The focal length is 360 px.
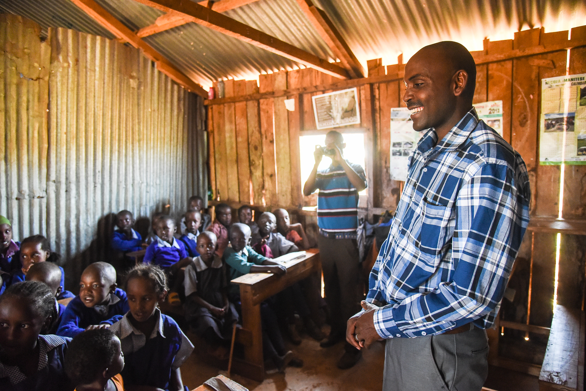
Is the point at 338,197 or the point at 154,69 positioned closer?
the point at 338,197

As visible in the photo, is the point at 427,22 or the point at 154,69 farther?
the point at 154,69

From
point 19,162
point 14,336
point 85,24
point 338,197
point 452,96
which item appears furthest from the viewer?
point 85,24

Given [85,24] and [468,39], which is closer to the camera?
[468,39]

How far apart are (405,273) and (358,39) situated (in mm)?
3831

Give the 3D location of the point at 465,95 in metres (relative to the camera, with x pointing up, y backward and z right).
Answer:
(0.35, -1.26, 0.61)

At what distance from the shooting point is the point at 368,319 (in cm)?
131

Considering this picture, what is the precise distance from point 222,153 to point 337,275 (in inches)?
134

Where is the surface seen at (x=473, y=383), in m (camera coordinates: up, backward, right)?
(-0.65, -1.24, 0.62)

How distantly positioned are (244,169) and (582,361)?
4817 millimetres

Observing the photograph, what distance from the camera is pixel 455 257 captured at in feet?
3.65

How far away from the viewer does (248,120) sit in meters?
5.83

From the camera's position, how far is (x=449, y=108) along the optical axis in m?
1.25

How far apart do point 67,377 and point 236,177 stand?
14.8 ft

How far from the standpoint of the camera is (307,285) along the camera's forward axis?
171 inches

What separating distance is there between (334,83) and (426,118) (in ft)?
12.5

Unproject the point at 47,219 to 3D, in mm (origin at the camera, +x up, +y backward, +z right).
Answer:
(-307, -4625, -3157)

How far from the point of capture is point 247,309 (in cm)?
323

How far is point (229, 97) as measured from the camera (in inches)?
237

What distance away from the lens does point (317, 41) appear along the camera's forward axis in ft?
15.1

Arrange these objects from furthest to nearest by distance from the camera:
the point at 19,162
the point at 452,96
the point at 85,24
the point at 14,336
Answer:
the point at 85,24 > the point at 19,162 > the point at 14,336 > the point at 452,96

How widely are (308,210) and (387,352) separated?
3.84 metres

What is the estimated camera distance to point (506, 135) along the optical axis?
3863mm
